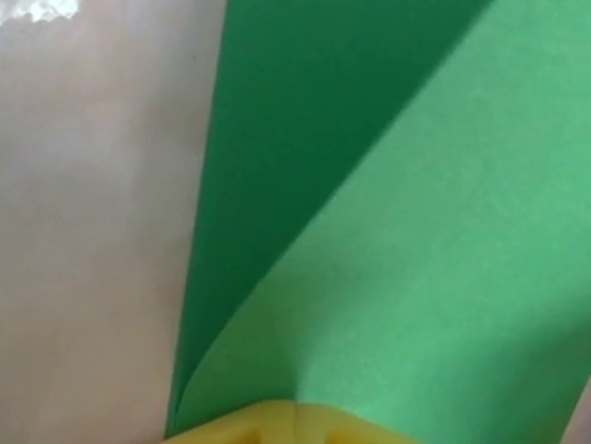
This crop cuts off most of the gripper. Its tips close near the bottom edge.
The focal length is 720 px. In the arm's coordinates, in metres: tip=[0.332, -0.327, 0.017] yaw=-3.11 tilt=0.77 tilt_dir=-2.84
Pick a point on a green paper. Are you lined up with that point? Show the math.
Green paper: at (431, 279)
Where the gripper would land if lowered straight down: (283, 431)
Offset right in the picture ~ 0.024 m
Offset up in the picture ~ 0.017 m
Picture right, in the arm's axes = (cos(yaw), sin(yaw)) = (cos(-3.11), sin(-3.11)) = (-1.000, -0.032)
Picture up, in the arm's axes = (-sin(yaw), cos(yaw)) = (0.032, -1.000)
Move = offset right * picture right + offset up * picture up = 0.024 * (-1.000, -0.032) + 0.017 * (0.032, -1.000) = (-0.023, -0.018) m
New position = tip + move = (0.332, -0.327) + (-0.023, -0.018) = (0.309, -0.345) m
Distance to move = sqrt((-0.023)**2 + (-0.018)**2) = 0.029 m
Lined up (within 0.02 m)? 0.029 >= 0.02, so no
